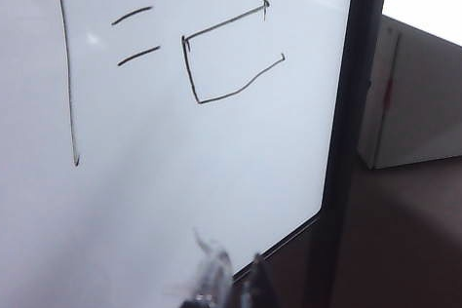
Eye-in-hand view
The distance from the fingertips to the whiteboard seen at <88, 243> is 273 mm.
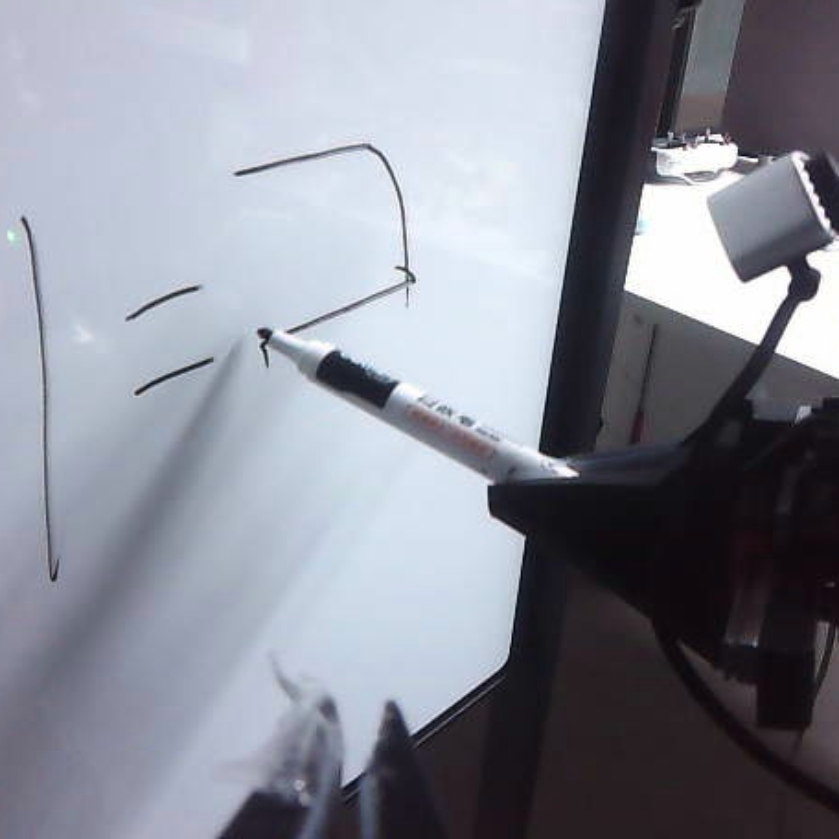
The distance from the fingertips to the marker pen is 196 mm.
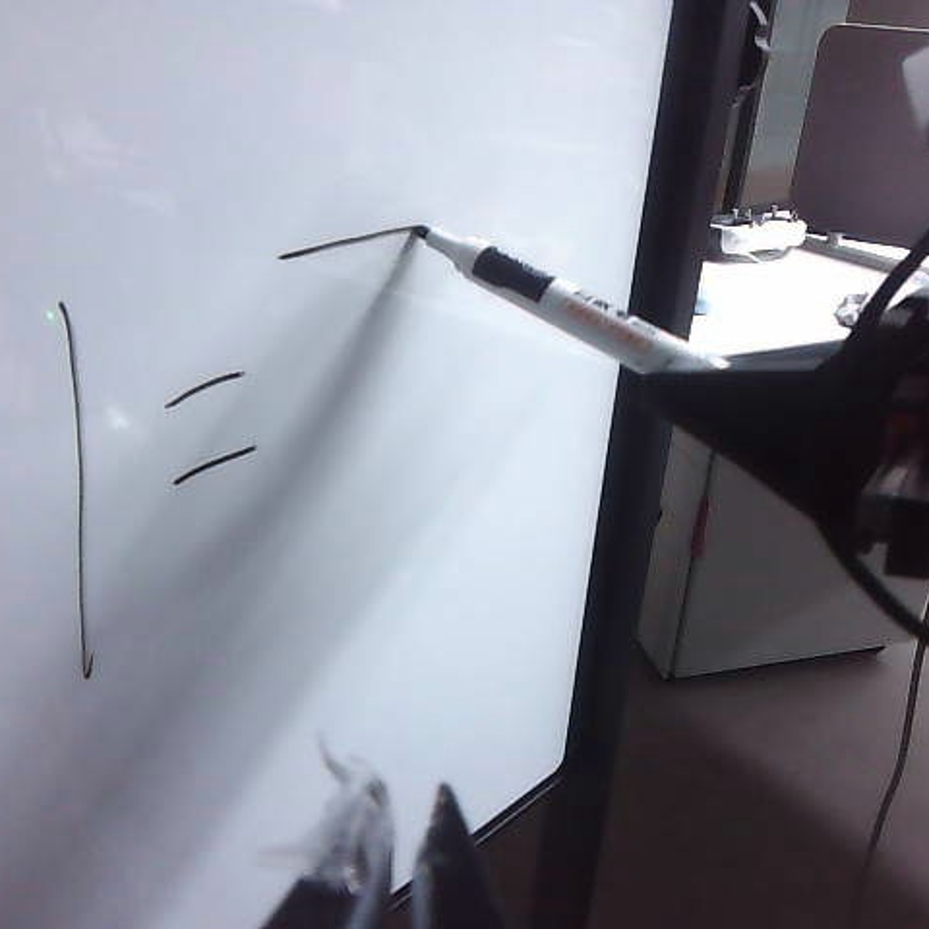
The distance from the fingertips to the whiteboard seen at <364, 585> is 283 mm.
